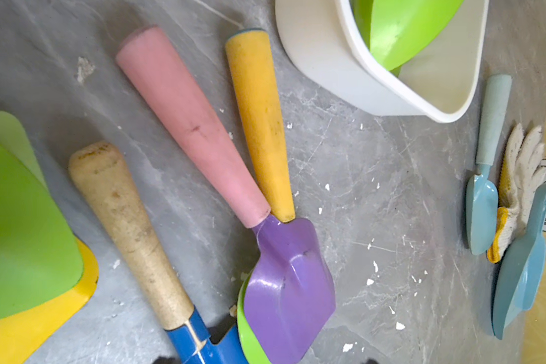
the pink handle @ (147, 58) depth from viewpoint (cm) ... 15
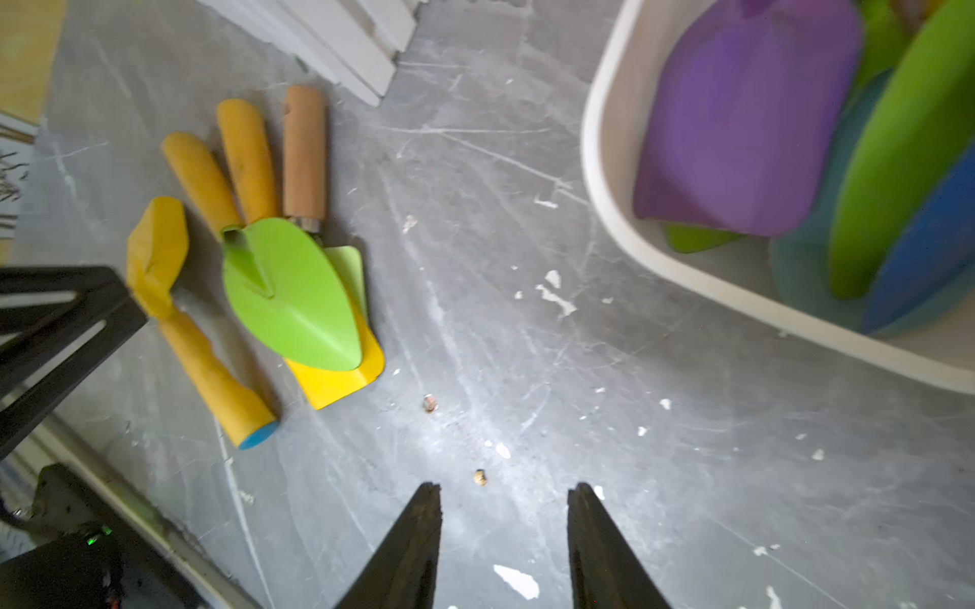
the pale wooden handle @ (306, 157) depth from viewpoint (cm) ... 21
